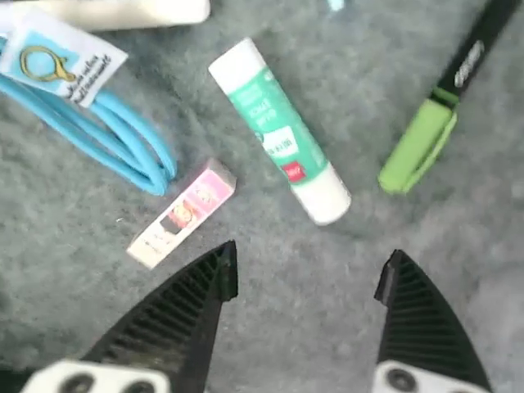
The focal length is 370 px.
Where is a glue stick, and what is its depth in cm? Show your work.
Pixel: (278, 132)
Edges: (227, 51), (338, 218)
Size in pixels = √((338 − 227)² + (218 − 51)²) = 201 px
True size ≈ 8.3 cm
Depth = focal length × true size ÷ size in pixels = 370 × 8.3 ÷ 201 = 15.3 cm
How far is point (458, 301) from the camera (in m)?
0.202
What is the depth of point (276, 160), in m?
0.156
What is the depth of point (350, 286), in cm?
19.8
